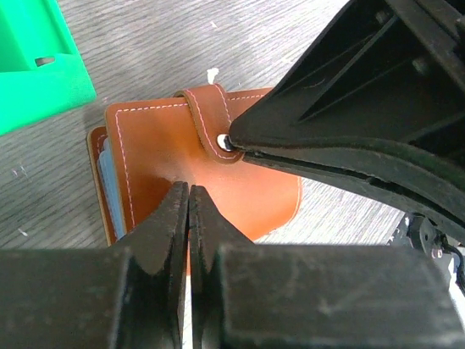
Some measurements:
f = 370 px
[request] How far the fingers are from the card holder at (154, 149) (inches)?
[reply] 0.9
